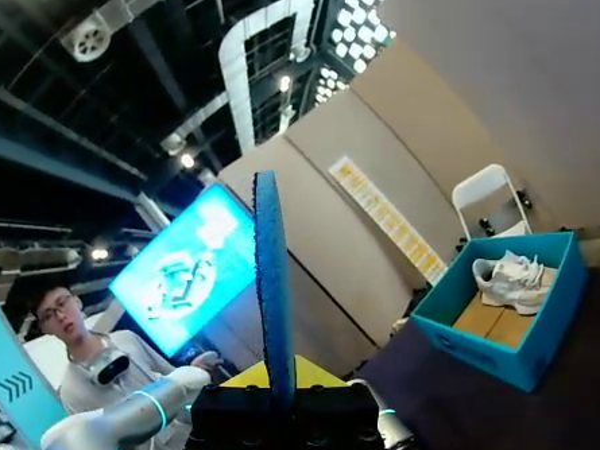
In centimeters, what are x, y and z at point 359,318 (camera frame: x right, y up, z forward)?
(44.5, -68.5, 199.0)

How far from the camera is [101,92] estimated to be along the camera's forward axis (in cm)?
420.6

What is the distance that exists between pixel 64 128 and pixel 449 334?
21.243 ft

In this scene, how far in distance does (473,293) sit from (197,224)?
1584 mm

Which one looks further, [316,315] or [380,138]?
[380,138]

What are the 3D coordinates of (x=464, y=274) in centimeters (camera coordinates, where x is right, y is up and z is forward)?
(47.9, -13.1, 71.7)

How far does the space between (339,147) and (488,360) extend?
2.081m

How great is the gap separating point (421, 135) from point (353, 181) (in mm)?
733

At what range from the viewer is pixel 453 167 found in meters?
2.136

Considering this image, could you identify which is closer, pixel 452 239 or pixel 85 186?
pixel 452 239

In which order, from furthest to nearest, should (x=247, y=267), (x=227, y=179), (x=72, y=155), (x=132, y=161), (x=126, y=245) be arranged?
(x=126, y=245), (x=132, y=161), (x=72, y=155), (x=227, y=179), (x=247, y=267)

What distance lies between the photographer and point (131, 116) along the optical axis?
5.204 meters

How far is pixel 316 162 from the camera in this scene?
2248 mm

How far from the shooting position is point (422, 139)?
220.9cm

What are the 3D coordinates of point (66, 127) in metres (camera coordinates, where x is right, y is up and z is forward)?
(-4.603, 2.133, 4.027)

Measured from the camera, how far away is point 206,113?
596.1 centimetres

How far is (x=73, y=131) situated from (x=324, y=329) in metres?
6.024

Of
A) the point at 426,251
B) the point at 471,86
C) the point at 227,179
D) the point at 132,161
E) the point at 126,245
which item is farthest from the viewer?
the point at 126,245

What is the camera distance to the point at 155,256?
5.485 feet

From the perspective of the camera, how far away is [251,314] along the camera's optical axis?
77.14 inches

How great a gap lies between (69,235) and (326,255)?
20.442 feet

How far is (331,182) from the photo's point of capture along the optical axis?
2249 mm

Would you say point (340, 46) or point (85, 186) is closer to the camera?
point (85, 186)
